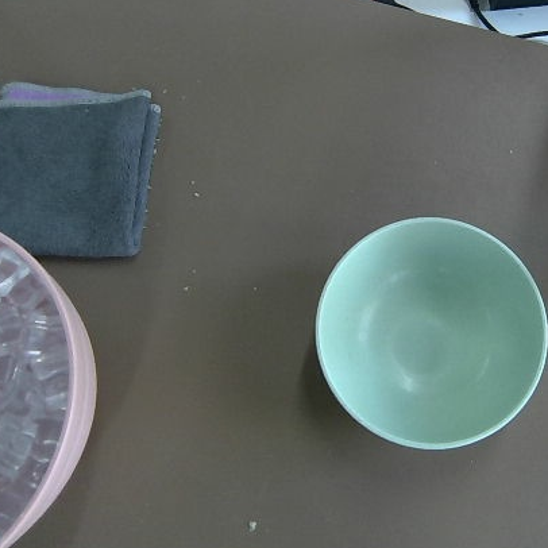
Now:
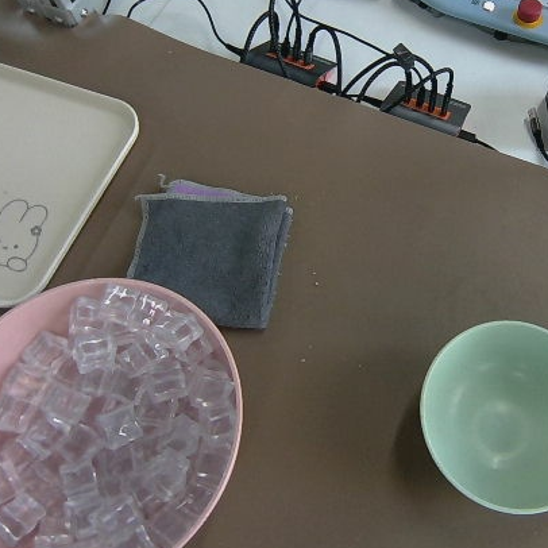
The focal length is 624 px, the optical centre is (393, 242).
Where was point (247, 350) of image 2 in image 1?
[117, 282]
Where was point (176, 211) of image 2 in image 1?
[14, 122]
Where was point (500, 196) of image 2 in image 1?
[415, 66]
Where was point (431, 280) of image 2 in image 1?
[336, 177]
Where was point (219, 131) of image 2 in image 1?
[63, 17]
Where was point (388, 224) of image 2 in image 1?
[280, 114]
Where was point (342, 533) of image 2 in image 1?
[245, 484]
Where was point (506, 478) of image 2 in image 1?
[431, 404]
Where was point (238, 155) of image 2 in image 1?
[88, 46]
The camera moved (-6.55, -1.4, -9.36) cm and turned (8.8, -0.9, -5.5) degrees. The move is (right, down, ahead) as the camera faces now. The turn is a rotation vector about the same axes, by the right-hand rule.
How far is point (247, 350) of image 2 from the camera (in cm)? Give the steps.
Match in image 1: (117, 282)
Lens distortion: small
Corrected for the turn = (117, 282) rotated by (-8.8, 0.9, 5.5) degrees = (116, 352)
Disparity in x = 116 - 247 = -131 px
Pixels from centre = 116 - 393 = -277 px
Depth = (focal length * move right - pixels from centre * move ahead) / disparity = (624 * (-6.55) - (-277) * (-9.36)) / (-131) = (-4087.2 - 2592.72) / (-131) = -6679.92 / (-131) = 51.0 cm
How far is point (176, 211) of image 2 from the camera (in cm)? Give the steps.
Match in image 1: (14, 122)
Lens distortion: small
Corrected for the turn = (14, 122) rotated by (-8.8, 0.9, 5.5) degrees = (43, 186)
Disparity in x = 43 - 176 = -133 px
Pixels from centre = 43 - 393 = -350 px
Depth = (focal length * move right - pixels from centre * move ahead) / disparity = (624 * (-6.55) - (-350) * (-9.36)) / (-133) = (-4087.2 - 3276) / (-133) = -7363.2 / (-133) = 55.4 cm
